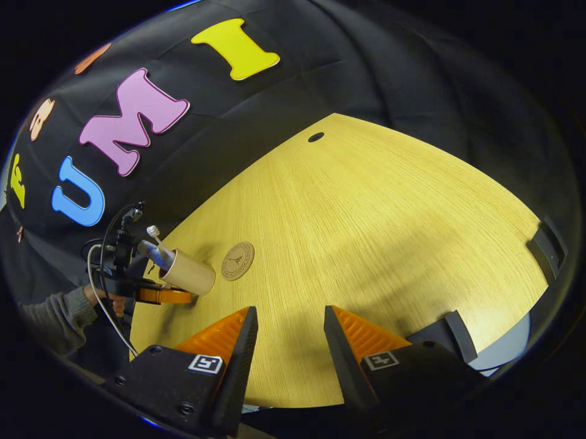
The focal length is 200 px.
Operator: does the point at <216, 250> sit further than 40 inches away from the lens
1. Yes
2. No
Robot: 2.
Operator: Tell me how far into the scene the point at <154, 318> sits, measured from the camera.
1. 16.3 inches
2. 4.5 inches
3. 10.6 inches
4. 6.9 inches
Robot: 1.
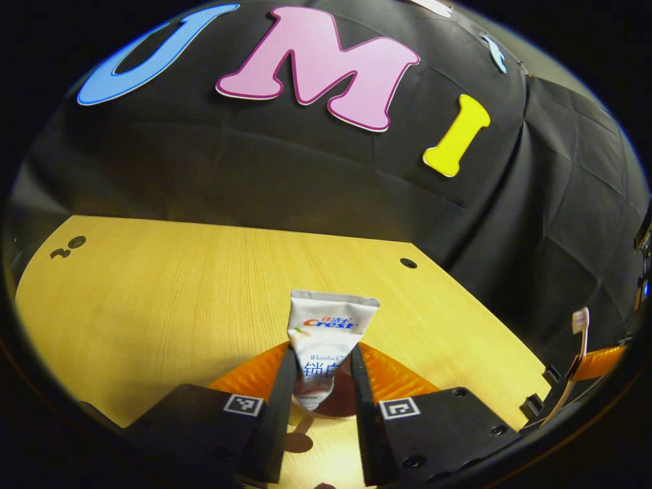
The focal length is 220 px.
Operator: does the point at <170, 294> sit further than 17 inches away from the lens
1. No
2. Yes
Robot: 1.
Operator: Tell me how far into the scene the point at <444, 140> sits, measured from the camera.
1. 6.3 inches
2. 17.5 inches
3. 10.5 inches
Robot: 2.
